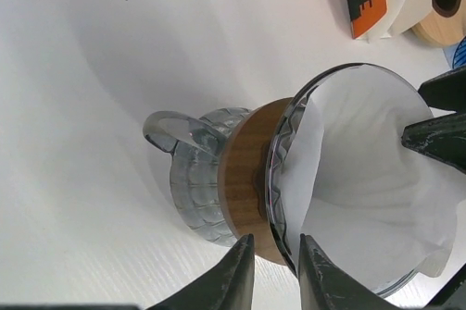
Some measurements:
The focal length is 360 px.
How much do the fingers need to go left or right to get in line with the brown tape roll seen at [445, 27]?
right: 7.3 inches
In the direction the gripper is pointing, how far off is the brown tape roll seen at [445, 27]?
12.5 inches
